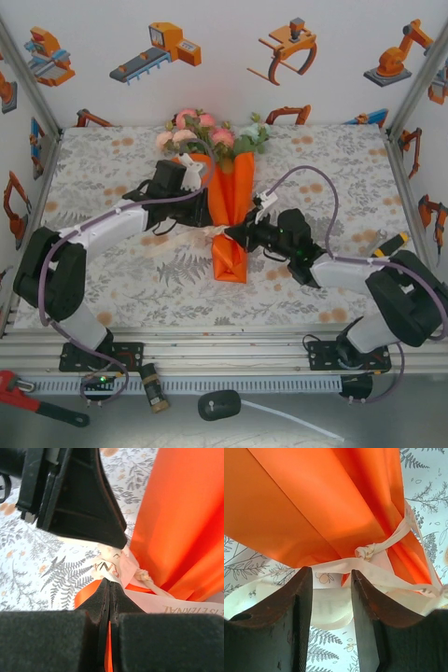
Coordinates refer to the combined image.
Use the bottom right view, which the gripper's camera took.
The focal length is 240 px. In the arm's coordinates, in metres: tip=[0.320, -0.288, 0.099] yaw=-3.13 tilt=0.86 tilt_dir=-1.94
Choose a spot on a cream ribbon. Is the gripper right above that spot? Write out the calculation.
Cream ribbon: at (331, 606)
Spot straight below the gripper: (314, 564)
Error right in the picture: about 0.008 m
Error up in the picture: about -0.029 m
Picture right, in the arm's axes = (cos(yaw), sin(yaw)) = (cos(-3.13), sin(-3.13)) = (-1.000, -0.012)
Picture up, in the arm's axes = (-sin(yaw), cos(yaw)) = (0.012, -1.000)
Move = error right * picture right + error up * picture up = 0.008 * (-1.000, -0.012) + (-0.029) * (0.012, -1.000) = (-0.008, 0.029) m
Goal = tip + move = (0.320, -0.288) + (-0.008, 0.029) = (0.312, -0.259) m
Distance to move = sqrt((-0.008)^2 + 0.029^2) = 0.030 m
Lined up (within 0.02 m)? 0.030 >= 0.02, so no
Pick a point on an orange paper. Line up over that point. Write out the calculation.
Orange paper: at (259, 476)
Spot straight below the gripper: (314, 564)
Error right in the picture: about -0.041 m
Error up in the picture: about 0.058 m
Picture right, in the arm's axes = (cos(yaw), sin(yaw)) = (cos(-3.13), sin(-3.13)) = (-1.000, -0.012)
Picture up, in the arm's axes = (-sin(yaw), cos(yaw)) = (0.012, -1.000)
Move = error right * picture right + error up * picture up = -0.041 * (-1.000, -0.012) + 0.058 * (0.012, -1.000) = (0.042, -0.058) m
Goal = tip + move = (0.320, -0.288) + (0.042, -0.058) = (0.362, -0.346) m
Distance to move = sqrt(0.042^2 + (-0.058)^2) = 0.072 m
Lined up before the move (within 0.02 m)? 0.072 >= 0.02, so no
